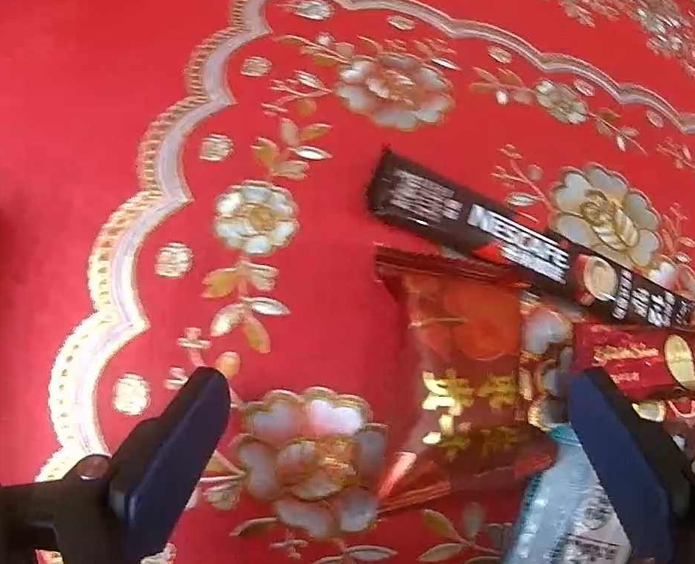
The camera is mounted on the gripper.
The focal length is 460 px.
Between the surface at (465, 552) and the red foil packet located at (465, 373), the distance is 2.4 inches.
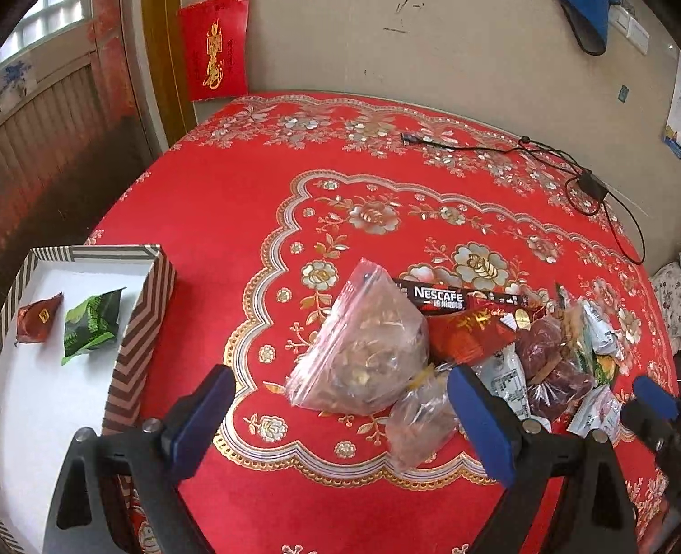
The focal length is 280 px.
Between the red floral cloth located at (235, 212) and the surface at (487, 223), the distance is 10.0 inches.
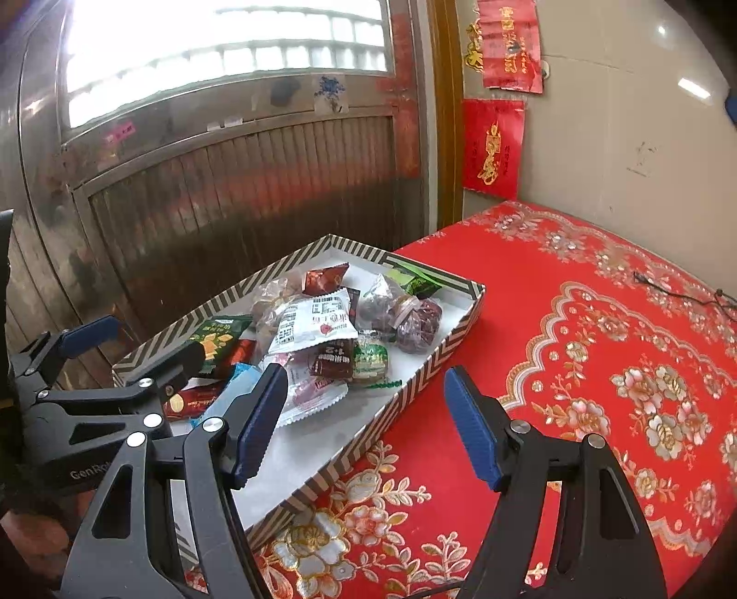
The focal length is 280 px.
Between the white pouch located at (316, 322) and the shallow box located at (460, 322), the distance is 4.6 inches.
